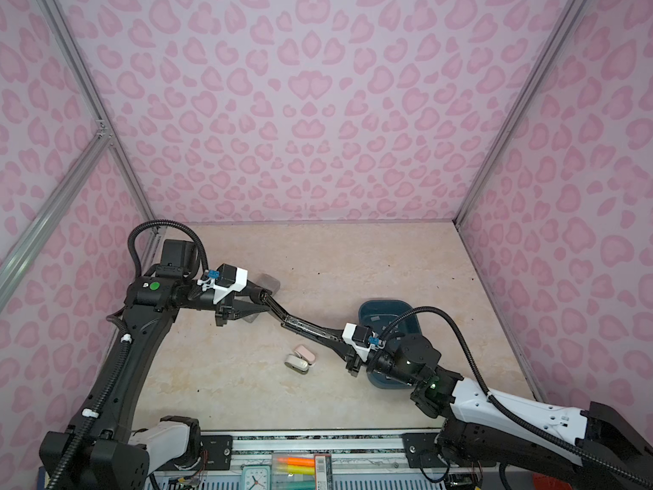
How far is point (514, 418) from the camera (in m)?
0.478
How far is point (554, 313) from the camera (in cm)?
84.2
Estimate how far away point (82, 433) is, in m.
0.380
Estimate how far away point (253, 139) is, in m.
1.008
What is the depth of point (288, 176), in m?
1.114
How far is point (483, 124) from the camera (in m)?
0.975
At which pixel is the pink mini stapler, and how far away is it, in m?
(303, 352), 0.877 m
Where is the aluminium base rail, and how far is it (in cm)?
(399, 459), 74.0 cm
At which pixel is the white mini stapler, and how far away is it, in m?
(294, 362), 0.864 m
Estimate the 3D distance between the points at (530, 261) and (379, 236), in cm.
46.2
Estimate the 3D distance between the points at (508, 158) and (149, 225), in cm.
106.9
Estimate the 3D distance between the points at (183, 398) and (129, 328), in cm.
45.8
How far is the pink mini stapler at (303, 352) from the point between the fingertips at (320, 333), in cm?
20.5
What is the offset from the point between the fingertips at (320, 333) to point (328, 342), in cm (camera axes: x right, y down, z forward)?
1.5, 1.8, -0.6
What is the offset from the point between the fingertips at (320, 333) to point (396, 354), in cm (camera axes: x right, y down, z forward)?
13.3, 1.2, -10.0
